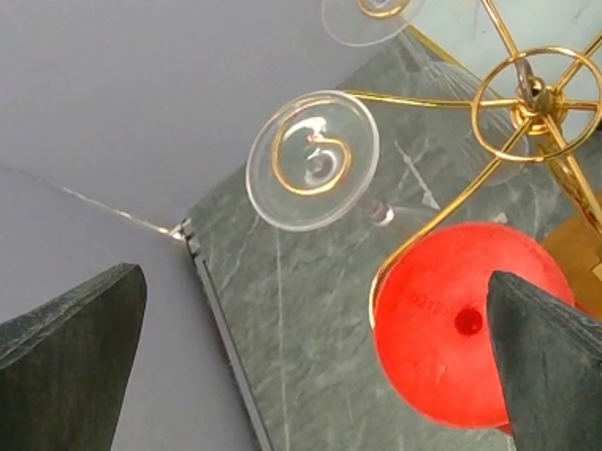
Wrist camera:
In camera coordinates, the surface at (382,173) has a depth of 679 millimetres.
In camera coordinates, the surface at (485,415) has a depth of 212 millimetres.
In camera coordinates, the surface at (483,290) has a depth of 228 millimetres.
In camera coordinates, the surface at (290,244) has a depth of 716 millimetres.
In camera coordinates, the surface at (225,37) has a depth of 645 millimetres.
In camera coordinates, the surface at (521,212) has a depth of 578 millimetres.
